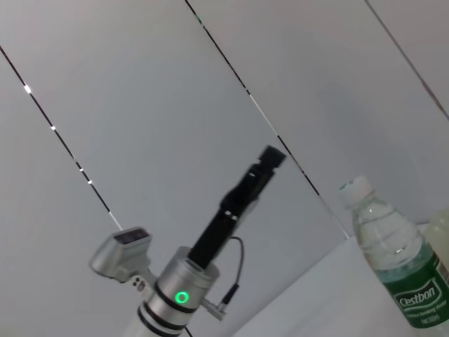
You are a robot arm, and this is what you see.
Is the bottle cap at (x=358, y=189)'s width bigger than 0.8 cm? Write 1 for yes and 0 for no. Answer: 1
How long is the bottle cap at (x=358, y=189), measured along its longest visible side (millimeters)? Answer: Roughly 33 mm
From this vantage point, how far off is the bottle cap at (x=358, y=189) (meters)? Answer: Roughly 0.423 m
